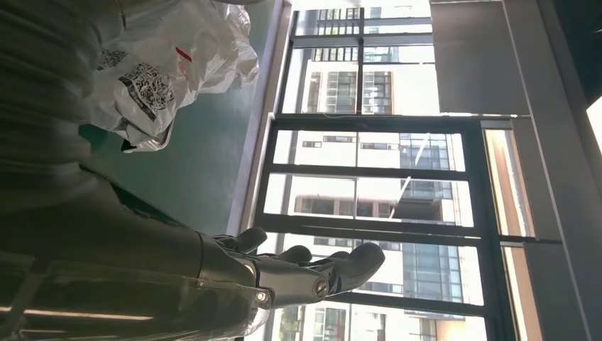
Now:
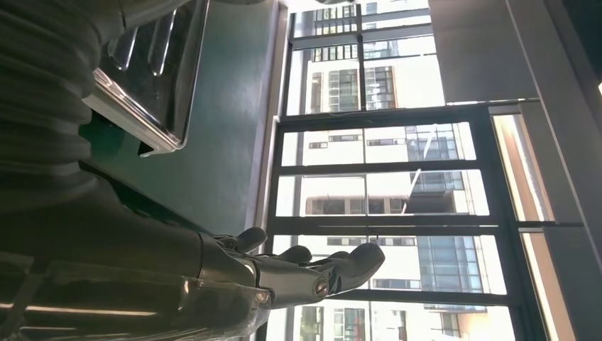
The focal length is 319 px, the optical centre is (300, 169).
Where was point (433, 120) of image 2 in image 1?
[427, 129]
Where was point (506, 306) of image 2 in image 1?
[482, 317]
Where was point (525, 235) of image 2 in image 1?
[506, 249]
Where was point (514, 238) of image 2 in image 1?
[495, 251]
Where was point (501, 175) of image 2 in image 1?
[488, 188]
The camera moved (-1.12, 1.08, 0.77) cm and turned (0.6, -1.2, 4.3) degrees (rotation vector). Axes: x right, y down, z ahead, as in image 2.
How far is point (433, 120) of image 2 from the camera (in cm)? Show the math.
In image 1: (427, 129)
Lens distortion: small
Corrected for the turn = (427, 129) rotated by (-0.6, 1.2, -4.3) degrees = (431, 122)
Shift in x = 431 - 433 = -2 px, too small to triangulate
Depth by eye ≈ 192.4 cm
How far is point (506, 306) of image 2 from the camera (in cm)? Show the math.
In image 1: (482, 317)
Lens distortion: small
Corrected for the turn = (482, 317) rotated by (-0.6, 1.2, -4.3) degrees = (503, 308)
Shift in x = 503 - 506 = -3 px, too small to triangulate
Depth by eye ≈ 156.2 cm
